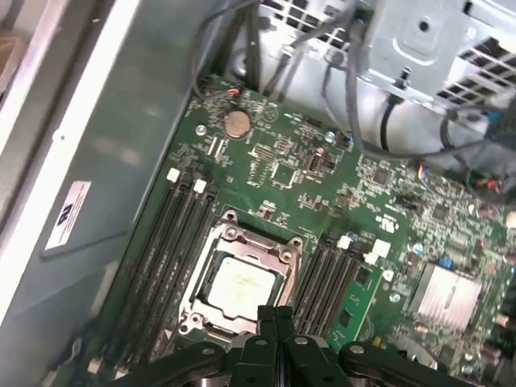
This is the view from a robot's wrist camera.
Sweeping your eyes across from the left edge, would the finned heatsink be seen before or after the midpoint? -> After.
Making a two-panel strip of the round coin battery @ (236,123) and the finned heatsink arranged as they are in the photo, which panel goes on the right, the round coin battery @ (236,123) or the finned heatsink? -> The finned heatsink.
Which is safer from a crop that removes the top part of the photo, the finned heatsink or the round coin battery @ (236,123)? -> The finned heatsink.
